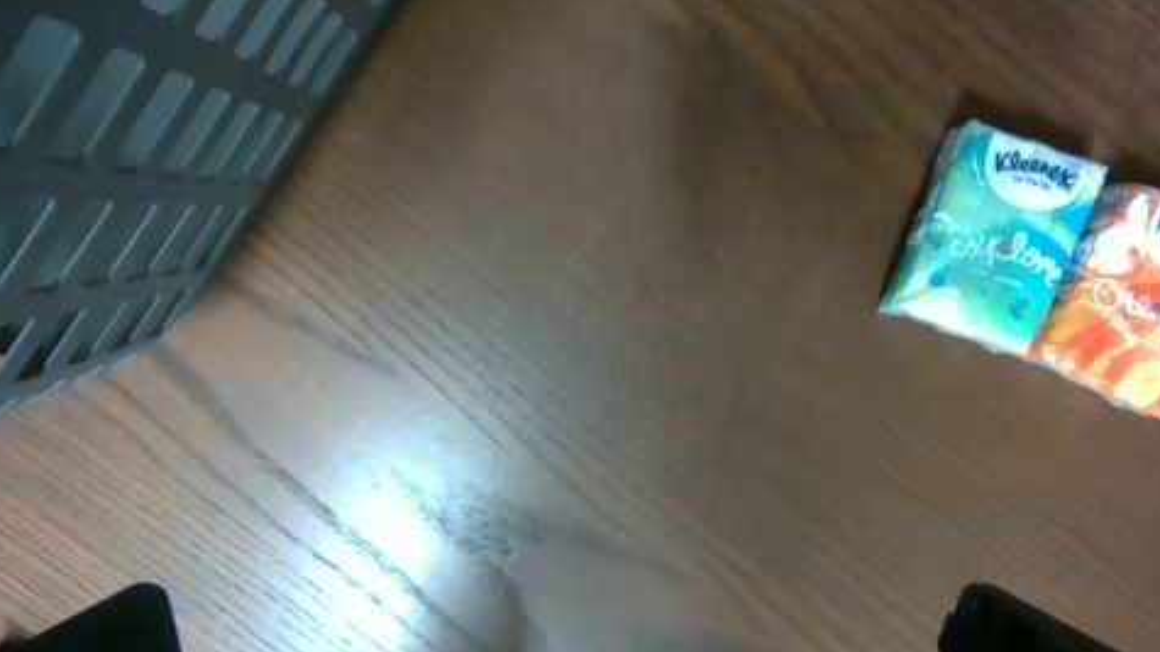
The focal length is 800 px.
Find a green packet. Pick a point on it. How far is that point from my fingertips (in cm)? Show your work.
Where the fingertips would meet: at (544, 634), depth ≈ 9.5 cm
Green packet: at (982, 267), depth ≈ 28.4 cm
Forward = object depth - fingertip depth = 28.4 - 9.5 = 18.9 cm
Right of the fingertips ≈ 15.6 cm
Down from the fingertips ≈ -6.5 cm
Distance = sqrt(forward^2 + right^2 + down^2) = sqrt(18.9^2 + 15.6^2 + (-6.5)^2) = 25.4 cm
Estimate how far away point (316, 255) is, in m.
0.329
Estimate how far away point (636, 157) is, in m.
0.317
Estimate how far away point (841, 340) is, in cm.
31.9
